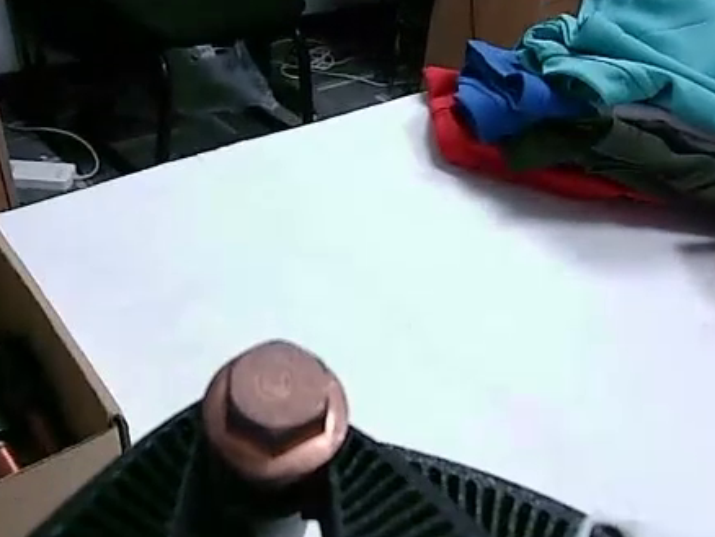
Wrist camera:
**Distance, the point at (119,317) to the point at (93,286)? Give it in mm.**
Best guess: 29 millimeters.

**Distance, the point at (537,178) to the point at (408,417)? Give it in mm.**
Best guess: 215 millimeters.

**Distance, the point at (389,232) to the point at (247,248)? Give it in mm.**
Best guess: 85 millimeters.

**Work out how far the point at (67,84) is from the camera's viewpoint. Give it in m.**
Close to 2.23 meters.

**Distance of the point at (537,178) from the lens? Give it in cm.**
About 48 centimeters from the camera.

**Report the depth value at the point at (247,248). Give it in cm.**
Around 41 centimeters.

